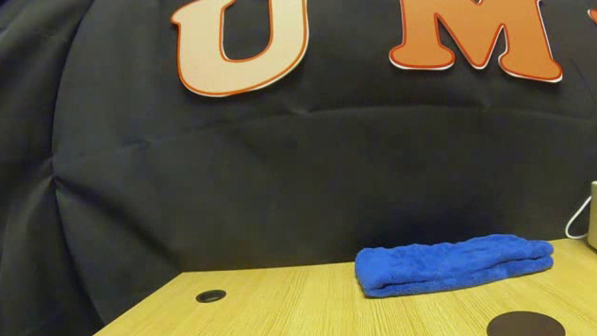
measured distance the dark round coaster at x=524, y=330 to the surface at x=521, y=109 - 0.433 metres
range to the dark round coaster at x=524, y=330 - 0.216 metres
line length the folded blue towel at x=454, y=263 to the surface at x=456, y=58 - 0.421 metres
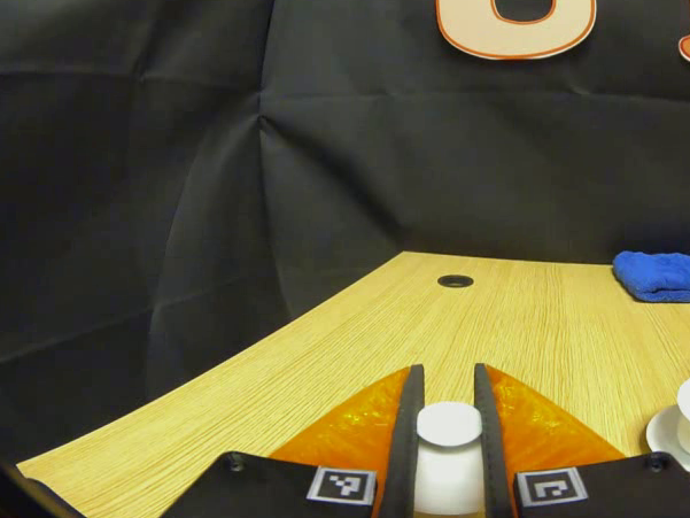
measured distance the teacup lid at x=449, y=459 to the surface at x=451, y=124 - 0.609 metres
range to the surface at x=618, y=380 - 0.249 metres
line length the surface at x=146, y=312 to the surface at x=456, y=338 - 0.440 metres
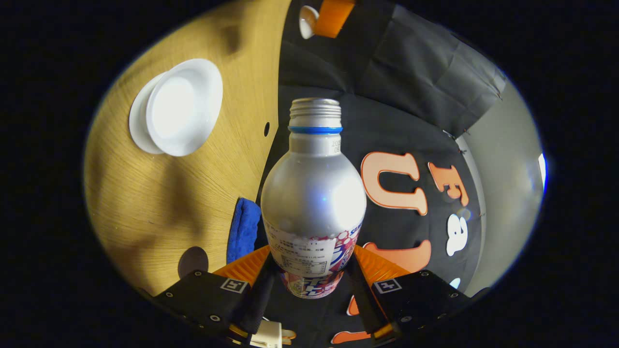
measured distance the surface at x=284, y=192 to the surface at x=380, y=245 - 0.464 metres
range to the surface at x=421, y=209 - 0.475 metres
line length the surface at x=289, y=255 to the surface at x=369, y=256 - 0.070 metres
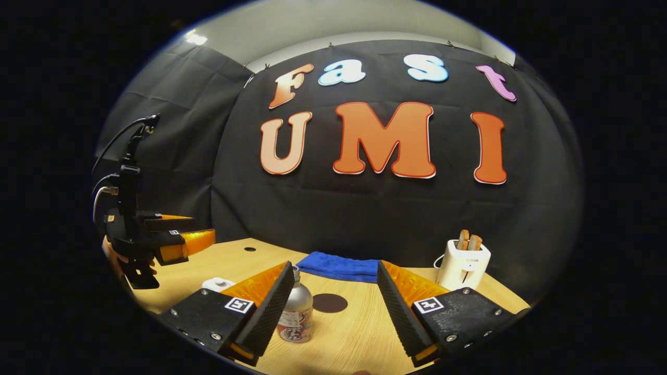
measured distance the surface at x=359, y=115 to the dark coaster at x=330, y=302 - 0.651 metres
range to the dark coaster at x=330, y=302 - 0.314 metres
line length the surface at x=413, y=203 to the surface at x=454, y=292 - 0.461 metres
